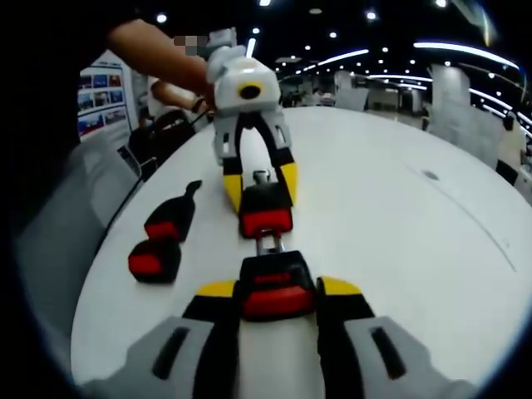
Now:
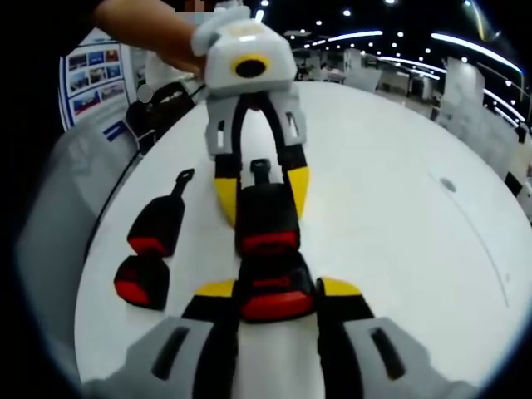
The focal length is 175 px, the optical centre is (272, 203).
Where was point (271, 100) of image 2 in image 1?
[263, 117]
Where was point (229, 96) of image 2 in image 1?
[231, 114]
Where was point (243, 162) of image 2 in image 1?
[244, 169]
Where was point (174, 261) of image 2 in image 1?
[186, 246]
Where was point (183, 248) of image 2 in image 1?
[193, 239]
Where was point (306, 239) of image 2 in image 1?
[300, 221]
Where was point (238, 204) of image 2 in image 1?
[242, 198]
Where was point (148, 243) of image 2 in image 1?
[163, 228]
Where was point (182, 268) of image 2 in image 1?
[193, 250]
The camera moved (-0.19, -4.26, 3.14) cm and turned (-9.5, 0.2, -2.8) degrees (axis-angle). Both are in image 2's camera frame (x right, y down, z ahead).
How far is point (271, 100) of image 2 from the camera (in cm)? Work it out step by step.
Match in image 1: (263, 117)
Lens distortion: too large to triangulate
Depth by eye: about 13.7 cm
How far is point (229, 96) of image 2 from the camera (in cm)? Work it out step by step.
Match in image 1: (231, 114)
Lens distortion: too large to triangulate
Depth by eye: about 13.2 cm
